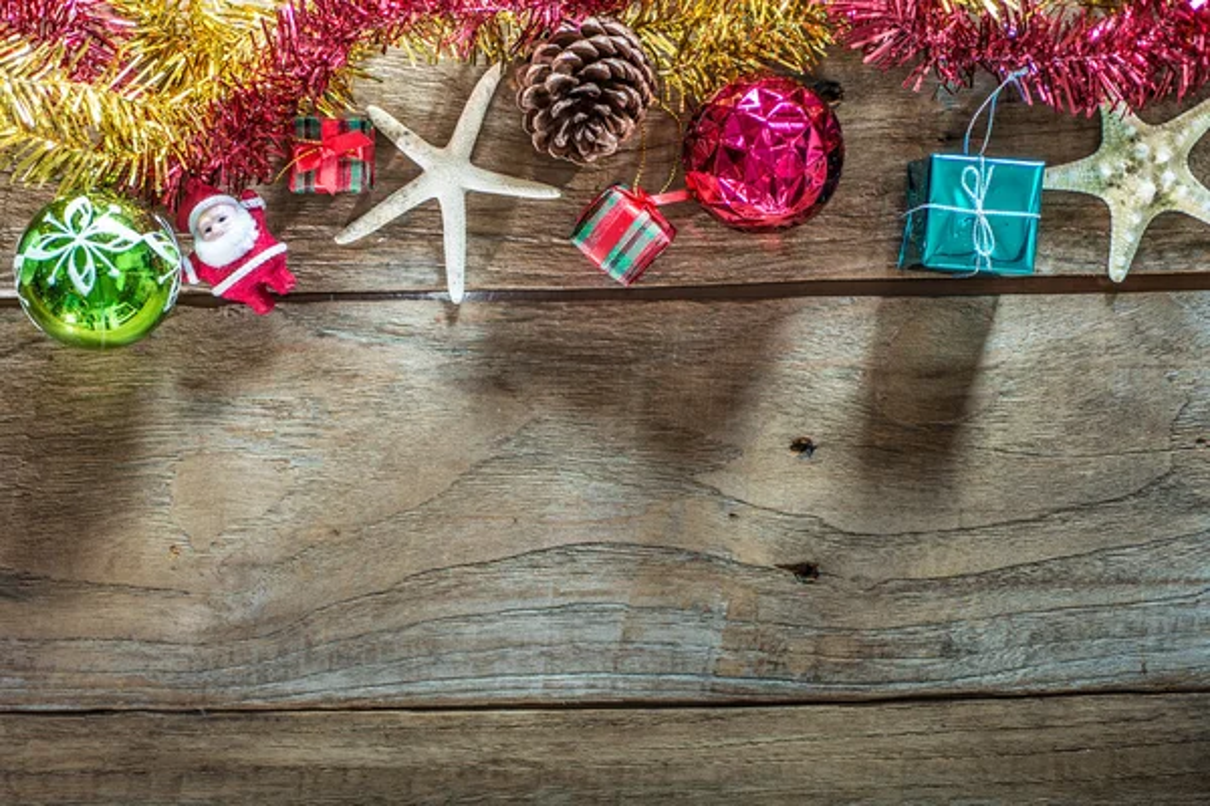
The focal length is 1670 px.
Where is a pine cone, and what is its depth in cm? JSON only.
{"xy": [585, 89], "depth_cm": 58.6}
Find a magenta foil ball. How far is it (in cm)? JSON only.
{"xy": [765, 154], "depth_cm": 60.2}
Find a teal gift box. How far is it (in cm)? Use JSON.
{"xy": [973, 214], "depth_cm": 62.9}
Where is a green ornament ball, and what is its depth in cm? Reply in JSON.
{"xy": [97, 269], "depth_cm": 58.0}
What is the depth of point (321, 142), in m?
0.632
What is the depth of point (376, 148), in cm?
64.5
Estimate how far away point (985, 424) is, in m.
0.664
